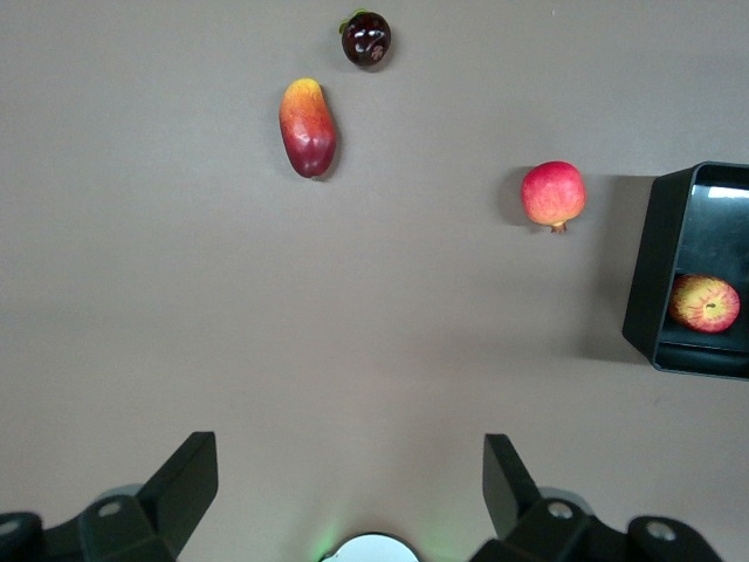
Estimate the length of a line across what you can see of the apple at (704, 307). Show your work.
Physical size: about 7.0 cm
Edges: (699, 332), (711, 277)
Size in pixels = sqrt((711 - 699)^2 + (332 - 277)^2) = 56 px
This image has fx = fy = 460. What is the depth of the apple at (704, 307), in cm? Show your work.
Distance = focal length * physical size / size in pixels = 460 * 7.0 / 56 = 57.5 cm
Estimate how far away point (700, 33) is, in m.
0.556
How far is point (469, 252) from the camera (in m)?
0.627
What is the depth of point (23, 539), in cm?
9.4
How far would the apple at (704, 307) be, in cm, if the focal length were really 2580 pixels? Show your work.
Distance = focal length * physical size / size in pixels = 2580 * 7.0 / 56 = 322.5 cm
